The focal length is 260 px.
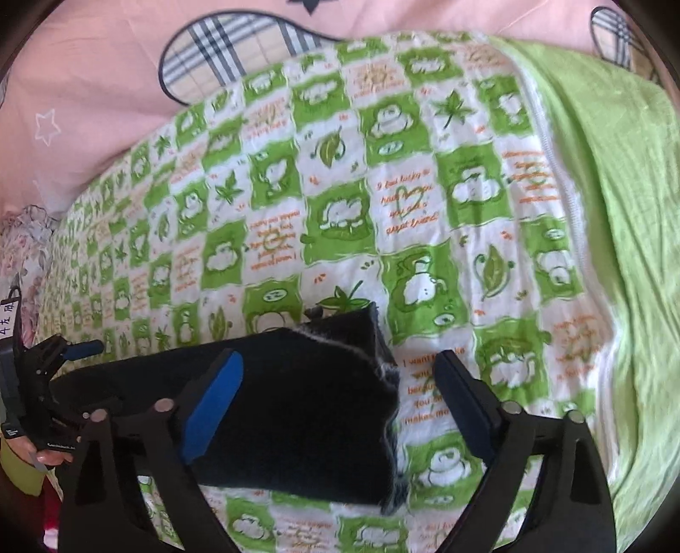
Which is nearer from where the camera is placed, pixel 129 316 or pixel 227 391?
pixel 227 391

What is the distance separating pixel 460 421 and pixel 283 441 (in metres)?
0.082

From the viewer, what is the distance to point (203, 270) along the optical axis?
168mm

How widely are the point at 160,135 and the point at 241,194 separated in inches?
5.75

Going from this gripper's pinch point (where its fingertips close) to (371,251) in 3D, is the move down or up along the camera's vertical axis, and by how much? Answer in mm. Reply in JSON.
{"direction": "up", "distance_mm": 52}

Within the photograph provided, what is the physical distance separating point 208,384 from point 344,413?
0.192 feet

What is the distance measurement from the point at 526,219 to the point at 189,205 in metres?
0.234

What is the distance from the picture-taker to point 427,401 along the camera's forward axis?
10.9cm

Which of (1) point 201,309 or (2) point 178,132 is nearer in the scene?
(1) point 201,309

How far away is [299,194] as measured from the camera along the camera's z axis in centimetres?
15.4

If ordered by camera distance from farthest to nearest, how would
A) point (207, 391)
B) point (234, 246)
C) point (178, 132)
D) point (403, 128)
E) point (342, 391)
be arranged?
point (178, 132) > point (234, 246) > point (403, 128) > point (342, 391) > point (207, 391)

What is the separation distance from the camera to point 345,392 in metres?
0.106

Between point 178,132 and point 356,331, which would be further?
point 178,132

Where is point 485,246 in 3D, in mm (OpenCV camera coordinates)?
(76, -17, 118)

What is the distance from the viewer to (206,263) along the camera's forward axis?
16.8 cm

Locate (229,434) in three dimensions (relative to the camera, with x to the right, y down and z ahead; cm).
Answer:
(-5.9, 8.4, 11.7)

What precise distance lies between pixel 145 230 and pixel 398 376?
0.246 meters

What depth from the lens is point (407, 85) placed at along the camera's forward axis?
13.0 cm

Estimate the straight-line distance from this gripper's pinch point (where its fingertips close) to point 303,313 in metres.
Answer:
0.028

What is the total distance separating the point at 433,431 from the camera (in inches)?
4.05

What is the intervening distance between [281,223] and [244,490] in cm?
17.4

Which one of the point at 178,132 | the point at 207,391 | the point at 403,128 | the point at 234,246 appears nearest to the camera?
the point at 207,391

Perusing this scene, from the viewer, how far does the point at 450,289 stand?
0.120 m

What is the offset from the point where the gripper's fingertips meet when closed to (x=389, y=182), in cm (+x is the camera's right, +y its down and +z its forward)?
(2.8, -9.1, 0.7)

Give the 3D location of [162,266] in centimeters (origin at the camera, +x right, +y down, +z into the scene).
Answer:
(-14.8, -1.3, 18.7)

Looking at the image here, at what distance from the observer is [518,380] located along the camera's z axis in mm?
96

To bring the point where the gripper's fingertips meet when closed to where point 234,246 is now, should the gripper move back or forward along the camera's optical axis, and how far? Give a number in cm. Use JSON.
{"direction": "forward", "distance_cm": 3.3}
